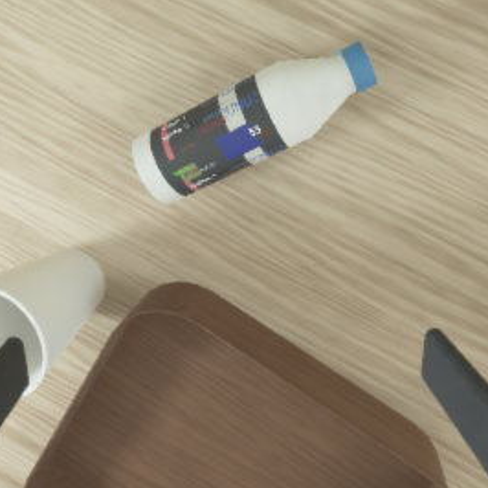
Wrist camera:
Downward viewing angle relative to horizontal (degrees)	69
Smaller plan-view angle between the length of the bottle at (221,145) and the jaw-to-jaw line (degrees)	26
